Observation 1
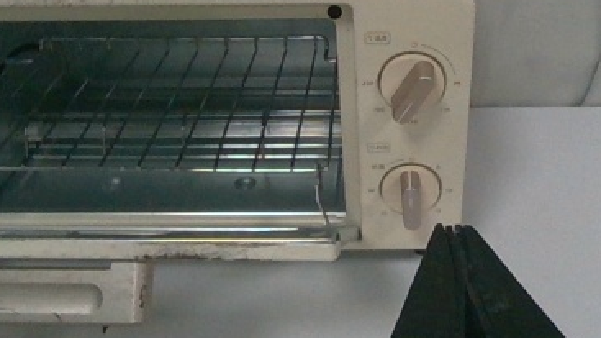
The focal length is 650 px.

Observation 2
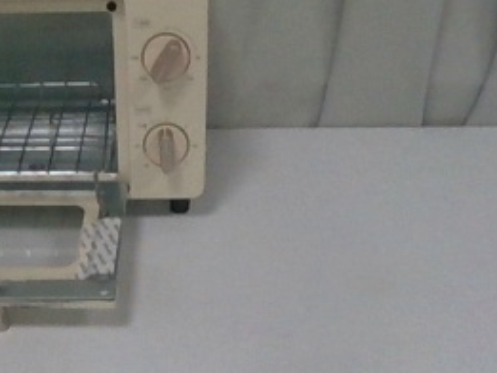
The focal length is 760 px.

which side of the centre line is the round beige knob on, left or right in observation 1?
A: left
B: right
B
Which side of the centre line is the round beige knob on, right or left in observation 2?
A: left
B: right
A
